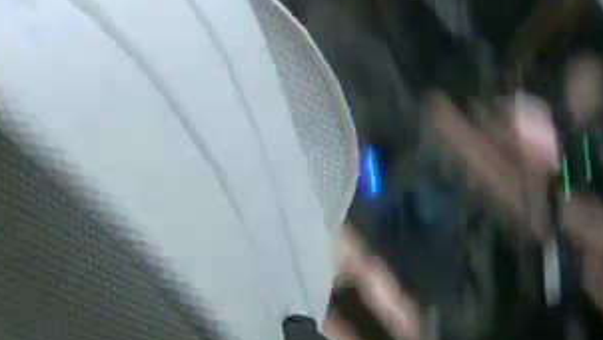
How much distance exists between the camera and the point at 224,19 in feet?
0.427

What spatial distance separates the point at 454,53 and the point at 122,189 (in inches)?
186.34

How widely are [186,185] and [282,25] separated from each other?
7.6 cm

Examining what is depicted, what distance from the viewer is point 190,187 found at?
0.093 meters

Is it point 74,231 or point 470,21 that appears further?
point 470,21

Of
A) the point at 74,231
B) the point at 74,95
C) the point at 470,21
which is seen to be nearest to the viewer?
the point at 74,95

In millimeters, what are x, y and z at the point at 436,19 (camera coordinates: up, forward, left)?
(1013, 4729, -889)

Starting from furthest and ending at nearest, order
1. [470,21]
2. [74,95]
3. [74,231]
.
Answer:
1. [470,21]
2. [74,231]
3. [74,95]

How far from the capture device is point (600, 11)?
4227 mm

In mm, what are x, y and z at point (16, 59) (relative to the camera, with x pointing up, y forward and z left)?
(14, 77, 35)

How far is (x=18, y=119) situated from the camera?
0.071 meters

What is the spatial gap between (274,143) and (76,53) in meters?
0.052

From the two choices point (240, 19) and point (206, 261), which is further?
point (240, 19)

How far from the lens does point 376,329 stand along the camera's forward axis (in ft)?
2.779

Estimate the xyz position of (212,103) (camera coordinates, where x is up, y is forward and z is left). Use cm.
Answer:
(1.1, 11.0, 1.5)

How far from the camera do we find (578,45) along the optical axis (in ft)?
14.004

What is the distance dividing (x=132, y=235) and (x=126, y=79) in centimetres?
2.7

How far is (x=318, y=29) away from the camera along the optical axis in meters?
5.189

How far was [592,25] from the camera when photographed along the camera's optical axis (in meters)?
4.243

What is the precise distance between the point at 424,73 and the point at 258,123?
15.548ft

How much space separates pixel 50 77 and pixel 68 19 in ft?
0.052

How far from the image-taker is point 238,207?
0.103 m
